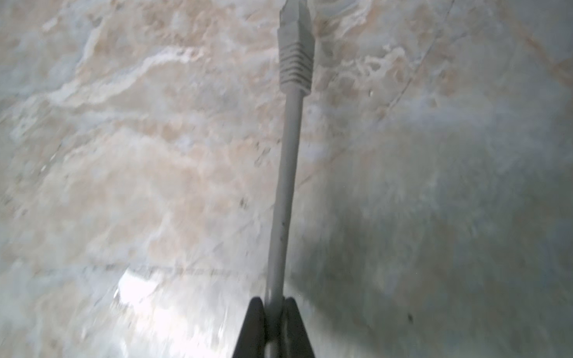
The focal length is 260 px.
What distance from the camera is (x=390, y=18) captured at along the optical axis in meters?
0.111

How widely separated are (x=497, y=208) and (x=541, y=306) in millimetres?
35

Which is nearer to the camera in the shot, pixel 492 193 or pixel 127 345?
pixel 492 193

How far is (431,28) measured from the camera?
0.358 ft

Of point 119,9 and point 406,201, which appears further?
point 119,9

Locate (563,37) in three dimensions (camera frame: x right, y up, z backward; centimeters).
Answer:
(10.5, 5.1, -10.3)

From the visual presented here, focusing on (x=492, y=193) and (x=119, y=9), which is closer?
(x=492, y=193)

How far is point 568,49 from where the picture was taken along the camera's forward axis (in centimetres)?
10.3

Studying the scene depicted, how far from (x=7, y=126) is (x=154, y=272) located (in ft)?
0.392

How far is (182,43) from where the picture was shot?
125 mm

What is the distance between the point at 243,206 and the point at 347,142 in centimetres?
5.3

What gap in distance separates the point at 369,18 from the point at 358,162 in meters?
0.059

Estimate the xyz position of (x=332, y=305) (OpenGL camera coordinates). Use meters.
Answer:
(0.019, -0.049, -0.113)

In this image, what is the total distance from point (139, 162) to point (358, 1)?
12.4 cm

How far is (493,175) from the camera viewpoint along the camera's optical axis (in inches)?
4.17

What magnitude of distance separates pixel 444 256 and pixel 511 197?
3.2cm

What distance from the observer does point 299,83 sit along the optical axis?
0.301 feet

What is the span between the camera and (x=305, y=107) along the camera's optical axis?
116 millimetres

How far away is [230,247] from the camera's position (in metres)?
0.120

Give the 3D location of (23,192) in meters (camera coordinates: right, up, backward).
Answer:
(-0.146, -0.007, -0.137)

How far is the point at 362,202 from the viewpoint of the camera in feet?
0.368
